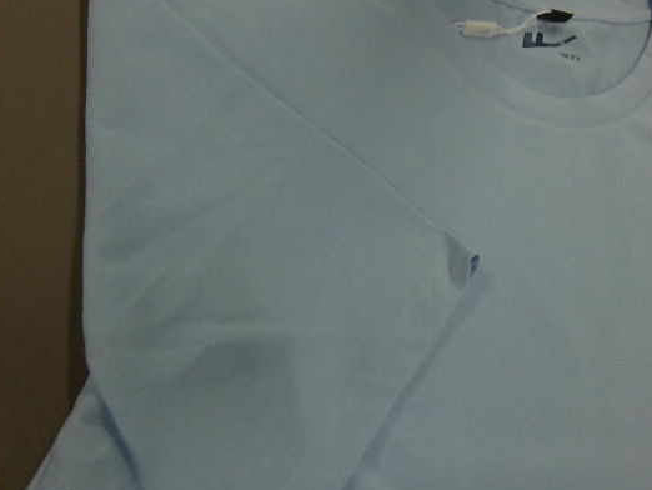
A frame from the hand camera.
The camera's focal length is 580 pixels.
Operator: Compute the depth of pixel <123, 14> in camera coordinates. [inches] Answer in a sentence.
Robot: From the viewpoint of this photo, pixel <123, 14> is 11.2 in away.
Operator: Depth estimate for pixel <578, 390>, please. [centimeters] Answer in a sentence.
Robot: Pixel <578, 390> sits 29.8 cm from the camera.
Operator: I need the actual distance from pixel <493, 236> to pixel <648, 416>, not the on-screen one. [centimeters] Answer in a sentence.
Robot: The distance from pixel <493, 236> to pixel <648, 416> is 13.0 cm.
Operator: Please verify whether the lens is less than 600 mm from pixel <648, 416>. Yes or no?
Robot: Yes.
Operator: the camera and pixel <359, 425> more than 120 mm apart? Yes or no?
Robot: Yes.
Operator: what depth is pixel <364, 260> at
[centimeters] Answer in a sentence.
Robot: Seen from the camera, pixel <364, 260> lies at a depth of 27.3 cm.
